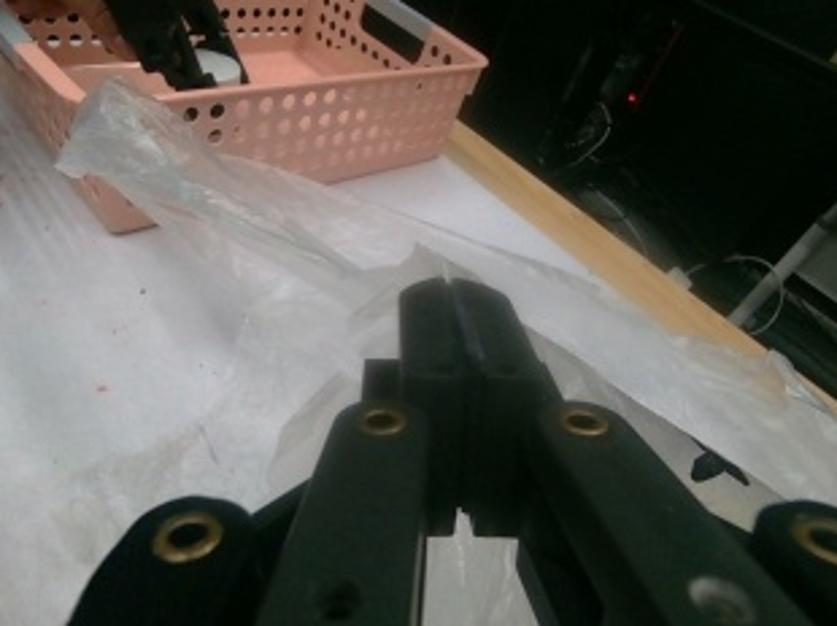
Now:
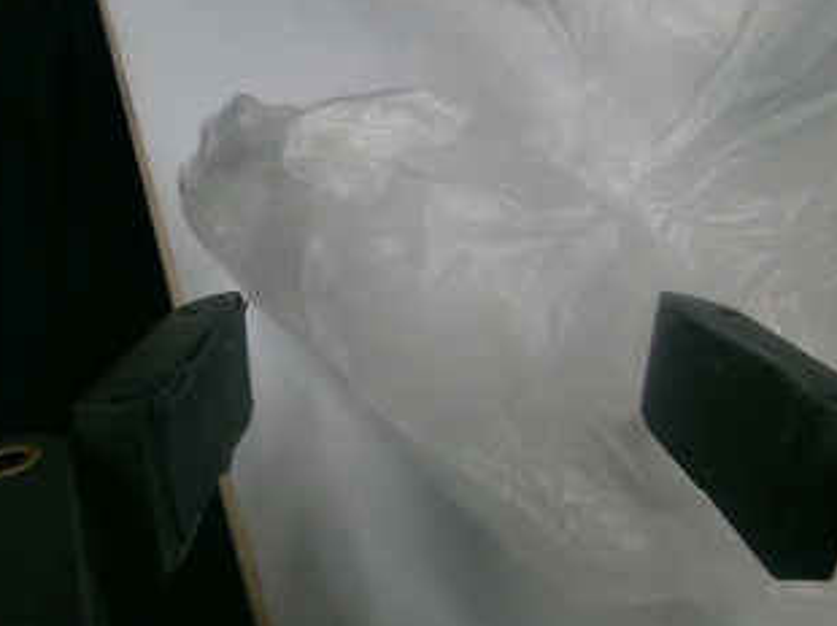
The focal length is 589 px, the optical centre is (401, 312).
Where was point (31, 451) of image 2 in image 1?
on the gripper
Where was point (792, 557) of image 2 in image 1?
on the gripper
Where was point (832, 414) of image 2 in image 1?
on the gripper
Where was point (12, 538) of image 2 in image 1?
on the gripper
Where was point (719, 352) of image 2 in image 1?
on the gripper
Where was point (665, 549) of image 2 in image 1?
out of view
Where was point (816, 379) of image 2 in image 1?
on the gripper
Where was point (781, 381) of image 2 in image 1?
on the gripper
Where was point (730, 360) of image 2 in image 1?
on the gripper
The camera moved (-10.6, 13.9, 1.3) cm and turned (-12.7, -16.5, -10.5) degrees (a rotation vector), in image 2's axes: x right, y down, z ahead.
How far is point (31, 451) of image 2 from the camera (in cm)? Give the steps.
In image 1: it moves with the camera, so can't triangulate
Estimated depth ≈ 6.5 cm
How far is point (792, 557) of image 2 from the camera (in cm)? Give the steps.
In image 1: it moves with the camera, so can't triangulate
Estimated depth ≈ 7.3 cm
